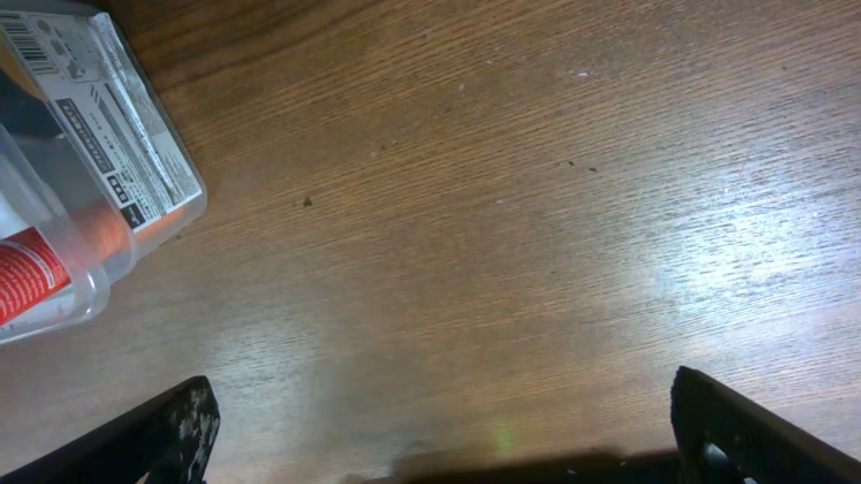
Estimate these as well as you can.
Do you know how far the fingertips are from the container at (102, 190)? Use a full sentence.

The distance separating the container from the fingertips is 167 mm.

